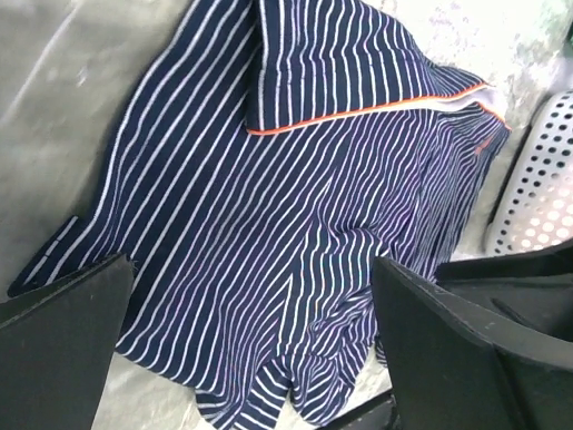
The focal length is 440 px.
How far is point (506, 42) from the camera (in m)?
0.316
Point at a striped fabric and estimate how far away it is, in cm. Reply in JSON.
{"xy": [250, 228], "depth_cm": 18.8}
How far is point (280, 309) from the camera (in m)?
0.224
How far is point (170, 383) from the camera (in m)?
0.195
